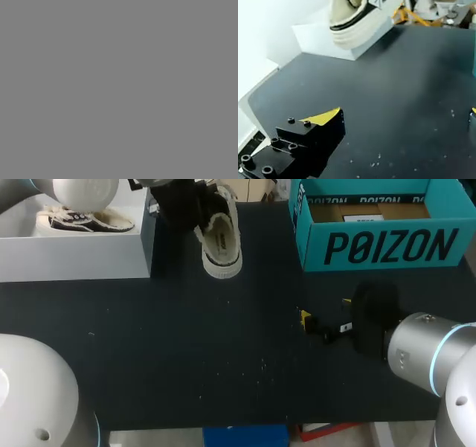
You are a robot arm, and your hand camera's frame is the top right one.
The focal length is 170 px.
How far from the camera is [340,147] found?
0.35m

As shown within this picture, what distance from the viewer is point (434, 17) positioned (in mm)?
2189

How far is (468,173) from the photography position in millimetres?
212

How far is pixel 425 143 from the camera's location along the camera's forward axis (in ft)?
0.94

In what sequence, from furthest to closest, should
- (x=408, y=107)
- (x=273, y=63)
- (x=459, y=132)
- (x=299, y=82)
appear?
(x=273, y=63), (x=299, y=82), (x=408, y=107), (x=459, y=132)

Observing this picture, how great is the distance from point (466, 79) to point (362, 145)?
289mm

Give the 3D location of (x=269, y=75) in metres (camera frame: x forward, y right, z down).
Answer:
(1.132, -0.647, -0.064)

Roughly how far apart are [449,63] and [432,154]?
0.28m

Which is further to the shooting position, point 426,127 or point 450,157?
point 426,127

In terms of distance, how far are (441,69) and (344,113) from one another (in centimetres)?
27.8

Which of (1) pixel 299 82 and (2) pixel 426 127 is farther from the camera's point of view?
(1) pixel 299 82

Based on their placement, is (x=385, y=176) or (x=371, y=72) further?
(x=371, y=72)

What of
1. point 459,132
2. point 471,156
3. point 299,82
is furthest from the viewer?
point 299,82

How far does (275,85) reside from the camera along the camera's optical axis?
653 millimetres

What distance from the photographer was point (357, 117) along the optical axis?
39.7cm

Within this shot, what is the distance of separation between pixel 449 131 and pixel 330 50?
0.51 meters

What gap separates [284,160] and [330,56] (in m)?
0.63

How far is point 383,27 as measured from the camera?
2.191 feet

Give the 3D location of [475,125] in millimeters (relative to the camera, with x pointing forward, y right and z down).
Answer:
(94, 77, 29)

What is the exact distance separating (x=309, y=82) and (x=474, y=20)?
184.9 cm

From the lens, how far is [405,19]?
7.396 feet

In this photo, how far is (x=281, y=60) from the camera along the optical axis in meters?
1.60

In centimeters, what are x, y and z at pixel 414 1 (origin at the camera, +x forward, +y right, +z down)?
(239.2, 89.4, -143.6)
